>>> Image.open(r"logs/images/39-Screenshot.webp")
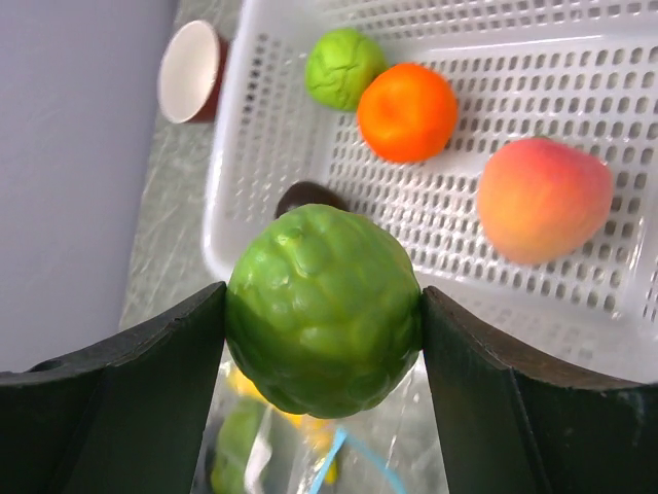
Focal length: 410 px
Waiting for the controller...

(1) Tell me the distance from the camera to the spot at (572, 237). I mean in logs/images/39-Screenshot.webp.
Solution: Maybe 227 millimetres.
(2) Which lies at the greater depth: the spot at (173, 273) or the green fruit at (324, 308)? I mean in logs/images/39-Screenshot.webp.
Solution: Farther: the spot at (173, 273)
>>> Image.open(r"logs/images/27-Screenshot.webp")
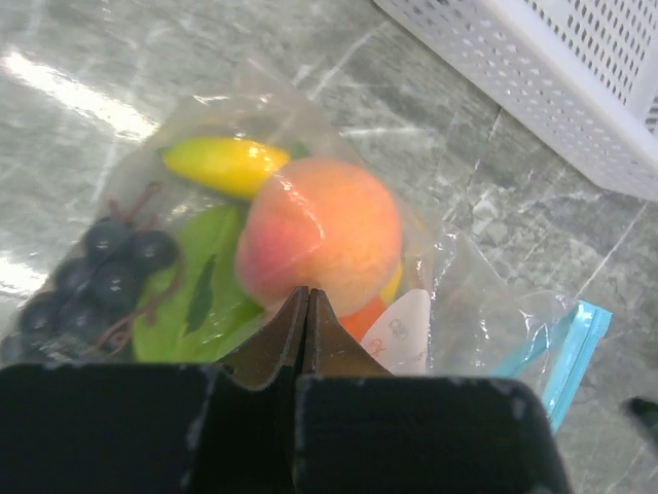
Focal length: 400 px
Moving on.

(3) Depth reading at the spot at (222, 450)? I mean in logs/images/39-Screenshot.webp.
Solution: The depth is 400 millimetres.
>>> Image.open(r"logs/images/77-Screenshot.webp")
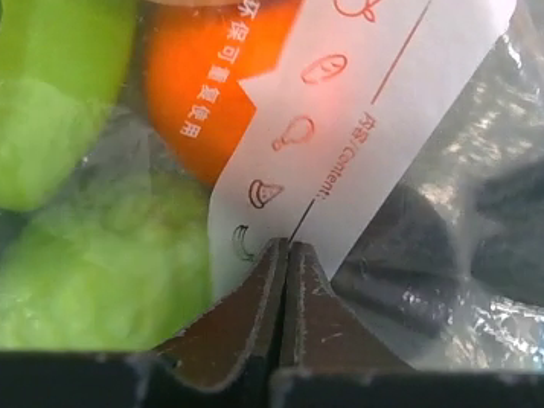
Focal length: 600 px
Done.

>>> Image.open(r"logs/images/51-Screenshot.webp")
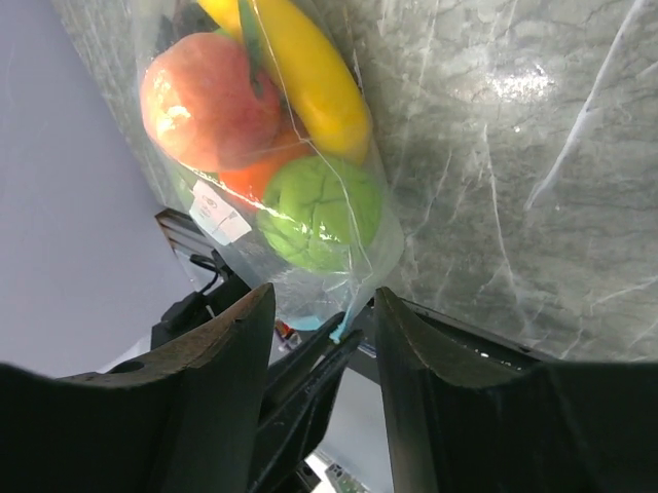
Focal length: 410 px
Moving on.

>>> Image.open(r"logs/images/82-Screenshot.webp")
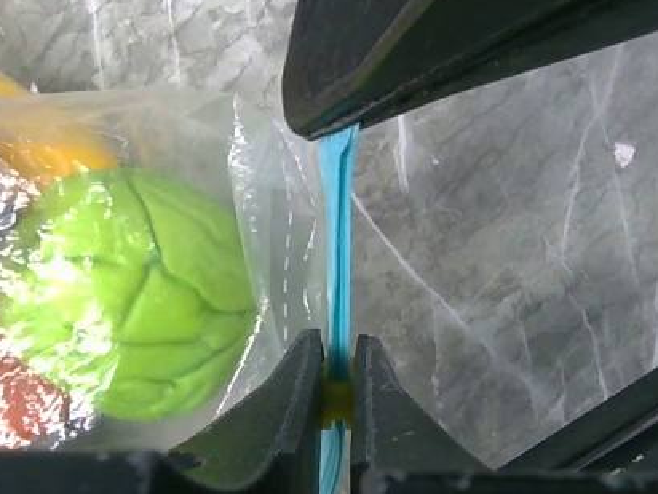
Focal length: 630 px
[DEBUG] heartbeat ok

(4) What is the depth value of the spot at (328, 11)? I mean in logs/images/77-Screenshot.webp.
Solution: Somewhere near 111 millimetres.
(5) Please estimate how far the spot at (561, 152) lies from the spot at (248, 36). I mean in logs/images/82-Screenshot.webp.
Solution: Estimated: 124 millimetres.
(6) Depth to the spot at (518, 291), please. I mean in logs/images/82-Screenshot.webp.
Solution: The depth is 224 millimetres.
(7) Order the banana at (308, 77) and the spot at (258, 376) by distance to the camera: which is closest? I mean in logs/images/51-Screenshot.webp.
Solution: The spot at (258, 376), by the look of it.
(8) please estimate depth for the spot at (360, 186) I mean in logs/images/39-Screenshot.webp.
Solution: It's 381 millimetres away.
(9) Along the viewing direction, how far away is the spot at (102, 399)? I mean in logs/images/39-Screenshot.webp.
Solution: Approximately 71 millimetres.
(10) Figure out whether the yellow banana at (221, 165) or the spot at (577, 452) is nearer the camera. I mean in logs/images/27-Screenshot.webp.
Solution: Should be the yellow banana at (221, 165).
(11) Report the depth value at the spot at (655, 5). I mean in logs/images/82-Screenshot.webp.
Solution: 84 millimetres or so.
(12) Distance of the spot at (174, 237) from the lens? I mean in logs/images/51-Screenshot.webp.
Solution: Approximately 700 millimetres.
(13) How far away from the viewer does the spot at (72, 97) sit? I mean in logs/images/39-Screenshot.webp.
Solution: Estimated at 568 millimetres.
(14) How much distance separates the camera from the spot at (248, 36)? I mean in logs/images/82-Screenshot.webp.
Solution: The depth is 239 millimetres.
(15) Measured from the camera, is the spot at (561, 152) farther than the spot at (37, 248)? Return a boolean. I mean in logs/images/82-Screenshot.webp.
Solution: true
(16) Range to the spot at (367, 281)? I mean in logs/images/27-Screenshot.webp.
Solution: Roughly 169 millimetres.
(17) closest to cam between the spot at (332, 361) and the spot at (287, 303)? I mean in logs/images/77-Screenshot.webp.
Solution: Going with the spot at (332, 361).
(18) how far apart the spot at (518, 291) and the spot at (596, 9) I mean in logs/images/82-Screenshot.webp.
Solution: About 152 millimetres apart.
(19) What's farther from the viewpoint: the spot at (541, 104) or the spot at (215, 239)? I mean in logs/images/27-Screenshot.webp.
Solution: Looks like the spot at (541, 104).
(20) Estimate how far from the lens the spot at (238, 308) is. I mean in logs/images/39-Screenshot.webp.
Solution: 131 millimetres.
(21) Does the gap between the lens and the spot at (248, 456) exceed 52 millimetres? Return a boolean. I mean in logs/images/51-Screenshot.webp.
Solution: true
